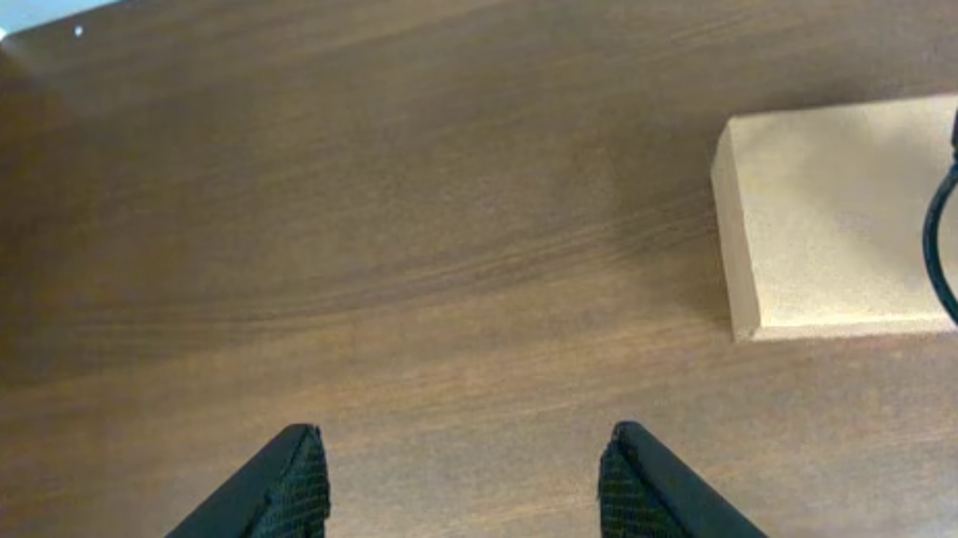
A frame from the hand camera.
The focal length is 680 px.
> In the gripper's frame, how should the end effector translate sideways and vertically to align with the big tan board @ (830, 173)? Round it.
21 centimetres to the right / 8 centimetres down
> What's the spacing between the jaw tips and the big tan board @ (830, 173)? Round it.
~38 centimetres
